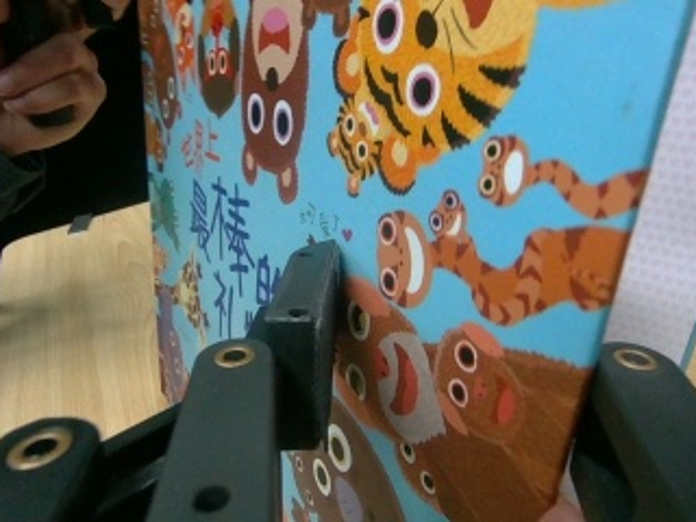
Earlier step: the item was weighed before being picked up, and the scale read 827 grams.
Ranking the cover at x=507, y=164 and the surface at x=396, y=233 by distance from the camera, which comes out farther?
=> surface at x=396, y=233
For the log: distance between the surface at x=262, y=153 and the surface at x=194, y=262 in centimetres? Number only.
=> 9.5
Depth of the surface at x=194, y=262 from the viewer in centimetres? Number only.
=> 22.4
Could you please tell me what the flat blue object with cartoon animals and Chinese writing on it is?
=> A children's picture book
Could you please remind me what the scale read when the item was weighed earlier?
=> The scale read 827 grams.
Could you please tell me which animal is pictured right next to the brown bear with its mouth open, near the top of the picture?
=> A tiger
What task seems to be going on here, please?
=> Gripping or handling a book
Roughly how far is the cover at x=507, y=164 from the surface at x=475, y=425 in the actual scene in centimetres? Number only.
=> 4.3
